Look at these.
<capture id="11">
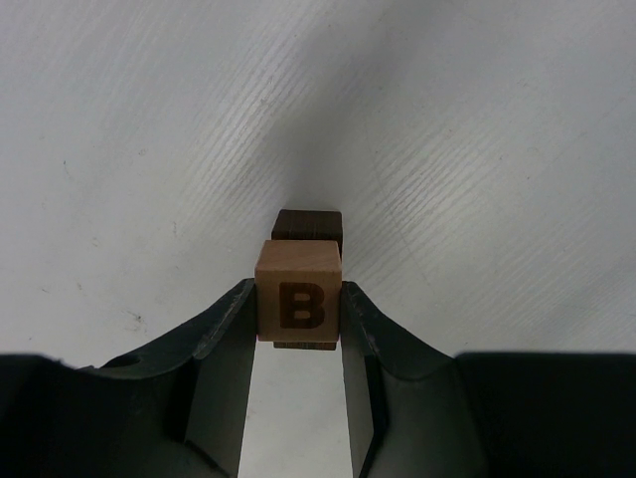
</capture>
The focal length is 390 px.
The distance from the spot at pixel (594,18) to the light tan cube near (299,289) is 155 millimeters.
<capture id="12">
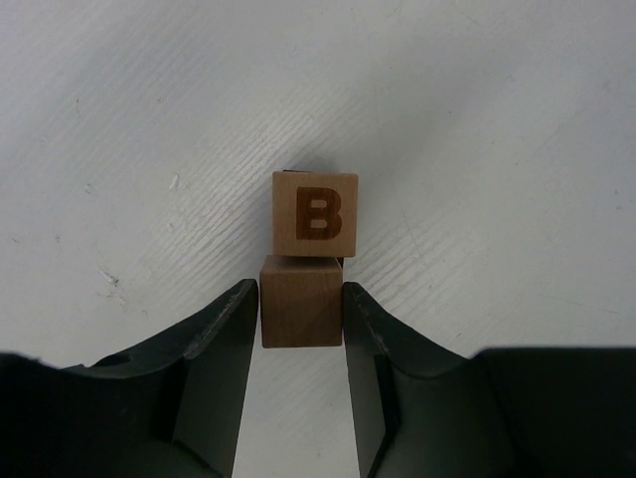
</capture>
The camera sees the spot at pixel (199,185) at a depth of 190 millimeters.
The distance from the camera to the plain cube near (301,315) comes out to 139 millimeters.
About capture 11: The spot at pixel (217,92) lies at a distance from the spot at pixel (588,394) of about 168 millimeters.
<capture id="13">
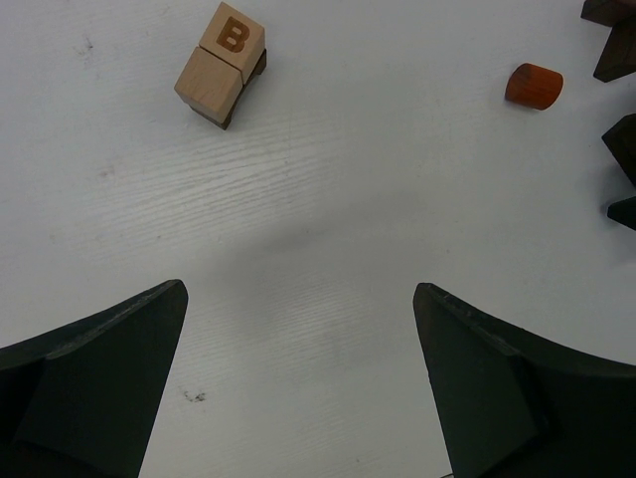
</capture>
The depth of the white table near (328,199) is 306 millimeters.
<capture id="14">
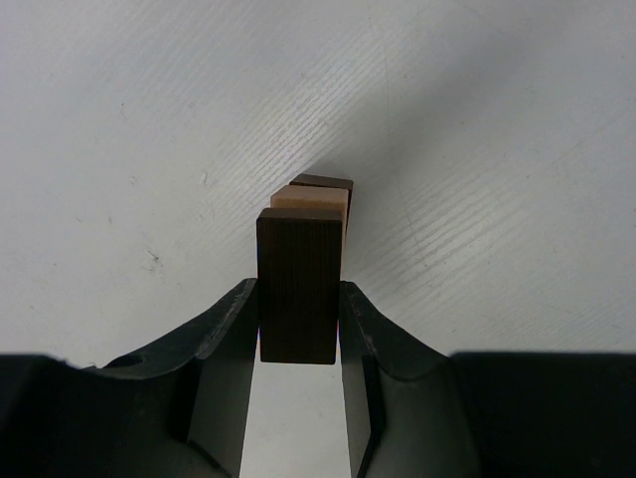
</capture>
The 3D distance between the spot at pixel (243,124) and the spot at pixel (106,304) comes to 146 millimeters.
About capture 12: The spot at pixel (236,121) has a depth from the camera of 186 millimeters.
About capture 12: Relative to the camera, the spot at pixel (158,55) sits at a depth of 180 millimeters.
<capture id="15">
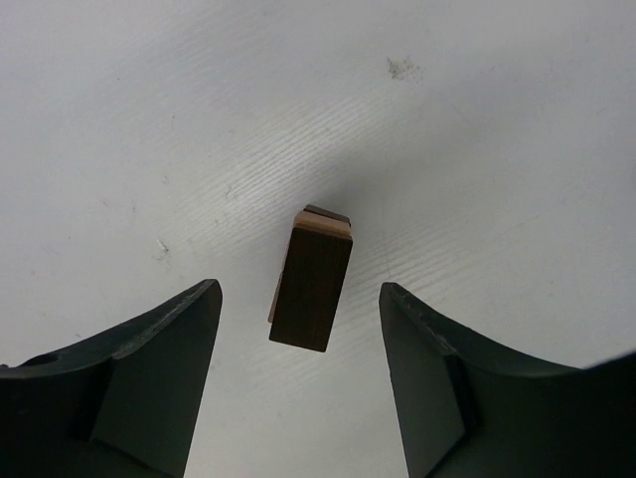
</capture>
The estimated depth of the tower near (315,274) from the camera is 188 millimeters.
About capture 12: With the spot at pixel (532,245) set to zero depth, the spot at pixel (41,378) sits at -163 millimeters.
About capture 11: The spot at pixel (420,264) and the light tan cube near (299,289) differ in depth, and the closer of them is the light tan cube near (299,289).
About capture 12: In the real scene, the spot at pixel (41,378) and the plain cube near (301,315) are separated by 104 millimeters, point to point.
